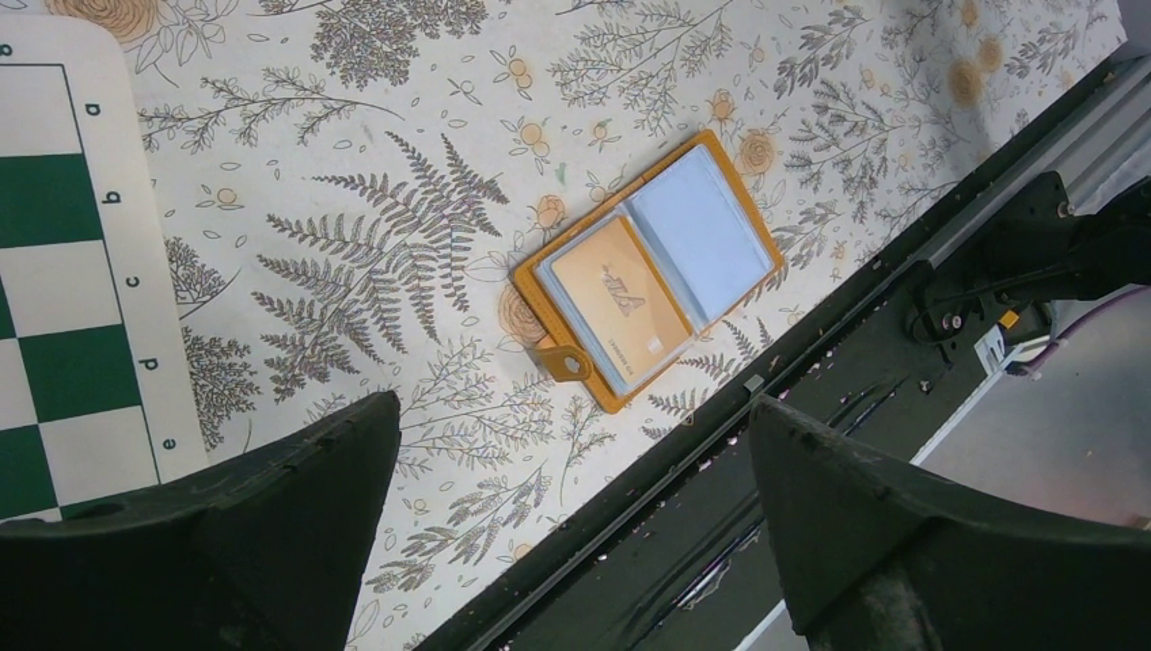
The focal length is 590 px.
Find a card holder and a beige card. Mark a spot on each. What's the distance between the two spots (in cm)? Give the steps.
Card holder: pixel (657, 263), depth ≈ 34.6 cm
Beige card: pixel (612, 285), depth ≈ 33.4 cm
Offset in the image plane ≈ 3.0 cm
Depth offset = 34.6 − 33.4 = 1.2 cm
Total distance = √(offset in the image plane² + depth offset²) = √(3.0² + 1.2²) = 3.2 cm
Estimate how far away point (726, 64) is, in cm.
37.4
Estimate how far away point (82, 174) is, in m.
0.25
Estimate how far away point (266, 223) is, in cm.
27.6
